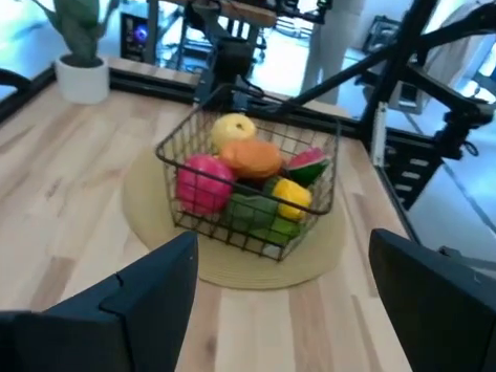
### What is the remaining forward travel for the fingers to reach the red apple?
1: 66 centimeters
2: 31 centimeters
2

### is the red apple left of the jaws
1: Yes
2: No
1

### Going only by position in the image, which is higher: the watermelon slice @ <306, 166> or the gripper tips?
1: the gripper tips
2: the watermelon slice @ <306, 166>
2

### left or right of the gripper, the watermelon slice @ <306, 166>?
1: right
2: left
1

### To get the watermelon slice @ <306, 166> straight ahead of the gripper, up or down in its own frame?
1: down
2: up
1

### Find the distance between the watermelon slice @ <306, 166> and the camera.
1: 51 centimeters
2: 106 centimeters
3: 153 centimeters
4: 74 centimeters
1

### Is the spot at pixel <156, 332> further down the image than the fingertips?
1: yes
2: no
1

